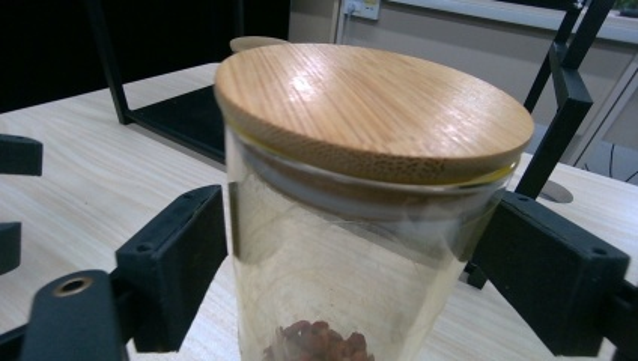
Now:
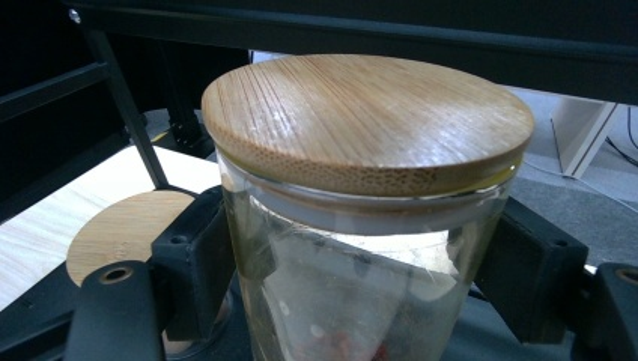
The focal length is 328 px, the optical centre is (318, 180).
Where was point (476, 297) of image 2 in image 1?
hidden
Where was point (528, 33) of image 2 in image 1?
out of view
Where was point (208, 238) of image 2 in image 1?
on the gripper
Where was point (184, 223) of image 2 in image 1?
on the gripper
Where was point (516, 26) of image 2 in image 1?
out of view
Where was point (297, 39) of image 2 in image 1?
out of view
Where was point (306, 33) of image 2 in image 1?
out of view
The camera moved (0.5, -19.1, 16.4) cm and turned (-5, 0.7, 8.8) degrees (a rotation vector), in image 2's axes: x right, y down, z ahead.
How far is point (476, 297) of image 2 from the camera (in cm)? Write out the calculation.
Same point in image 1: hidden, so can't triangulate
Depth by eye ≈ 23.0 cm
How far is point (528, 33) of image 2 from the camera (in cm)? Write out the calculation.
Same point in image 1: out of view, so can't triangulate
Depth by eye ≈ 12.6 cm
